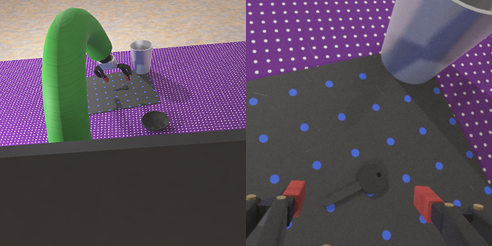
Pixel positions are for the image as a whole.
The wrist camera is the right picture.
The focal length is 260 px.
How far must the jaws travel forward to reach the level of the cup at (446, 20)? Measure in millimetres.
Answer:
9 mm ahead.
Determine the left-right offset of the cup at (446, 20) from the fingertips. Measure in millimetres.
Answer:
For the cup at (446, 20): 56 mm right.
